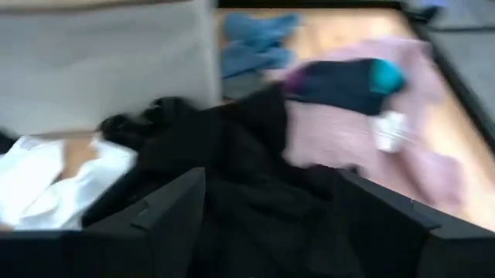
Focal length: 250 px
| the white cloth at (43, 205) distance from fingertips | 12 inches |
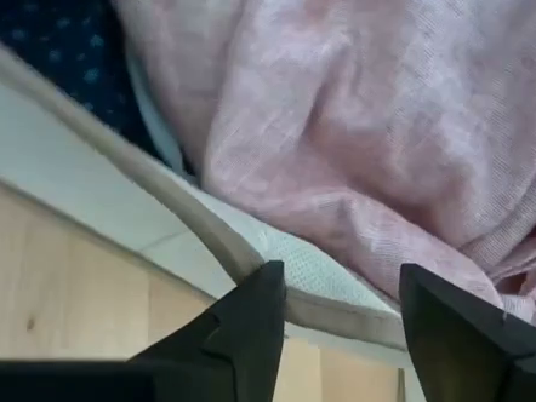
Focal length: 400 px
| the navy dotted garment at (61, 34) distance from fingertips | 9 inches |
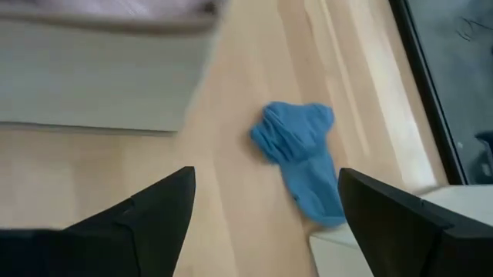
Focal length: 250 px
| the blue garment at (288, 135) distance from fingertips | 8 inches |
